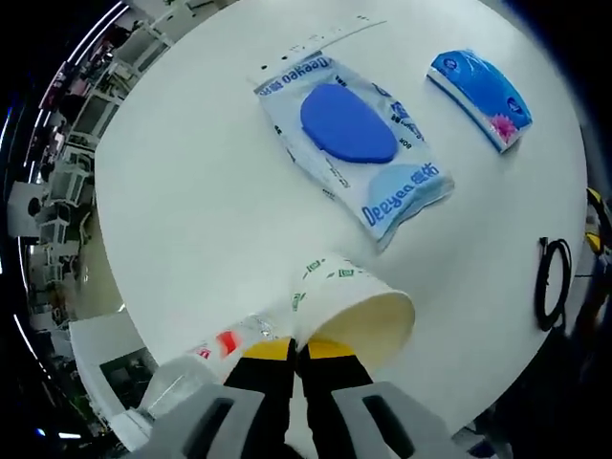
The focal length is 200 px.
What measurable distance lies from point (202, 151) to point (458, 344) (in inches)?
15.65

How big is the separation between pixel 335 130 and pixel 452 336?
243mm

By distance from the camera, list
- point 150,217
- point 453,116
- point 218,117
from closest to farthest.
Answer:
point 453,116
point 218,117
point 150,217

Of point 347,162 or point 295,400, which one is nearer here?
point 347,162

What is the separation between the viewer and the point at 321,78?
0.175m

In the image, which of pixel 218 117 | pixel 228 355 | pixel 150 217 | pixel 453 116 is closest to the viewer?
pixel 228 355

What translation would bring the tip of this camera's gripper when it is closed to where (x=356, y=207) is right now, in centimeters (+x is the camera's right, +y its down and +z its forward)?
(4.7, -8.0, 3.7)

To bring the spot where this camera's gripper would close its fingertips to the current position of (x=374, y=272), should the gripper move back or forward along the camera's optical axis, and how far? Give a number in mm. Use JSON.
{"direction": "forward", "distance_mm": 55}

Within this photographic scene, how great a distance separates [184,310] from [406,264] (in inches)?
10.90

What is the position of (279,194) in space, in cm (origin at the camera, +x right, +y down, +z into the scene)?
(-2.3, -4.9, 20.3)

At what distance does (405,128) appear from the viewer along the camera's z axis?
16.2 centimetres

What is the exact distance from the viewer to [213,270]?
0.722 feet

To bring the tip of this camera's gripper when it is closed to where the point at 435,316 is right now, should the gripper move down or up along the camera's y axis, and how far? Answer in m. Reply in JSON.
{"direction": "down", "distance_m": 0.023}

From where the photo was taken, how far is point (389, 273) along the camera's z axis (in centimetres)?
17.5

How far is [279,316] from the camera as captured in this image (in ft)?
0.653

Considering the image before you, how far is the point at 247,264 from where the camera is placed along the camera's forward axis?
20.9 centimetres

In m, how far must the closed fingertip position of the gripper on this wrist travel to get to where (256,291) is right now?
0.093

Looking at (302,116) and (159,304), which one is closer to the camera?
(302,116)

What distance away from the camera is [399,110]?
0.164 meters

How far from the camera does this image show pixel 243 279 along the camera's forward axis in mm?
210

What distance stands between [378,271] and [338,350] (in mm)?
111

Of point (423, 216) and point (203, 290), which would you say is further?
point (203, 290)

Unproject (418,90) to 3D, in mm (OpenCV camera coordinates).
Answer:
(146, -191, 167)

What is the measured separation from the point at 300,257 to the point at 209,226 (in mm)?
117

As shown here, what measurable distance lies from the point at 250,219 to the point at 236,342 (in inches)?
5.08

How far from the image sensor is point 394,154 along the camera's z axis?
0.164 meters

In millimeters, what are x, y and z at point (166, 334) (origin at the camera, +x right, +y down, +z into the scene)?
(-214, 144, 243)
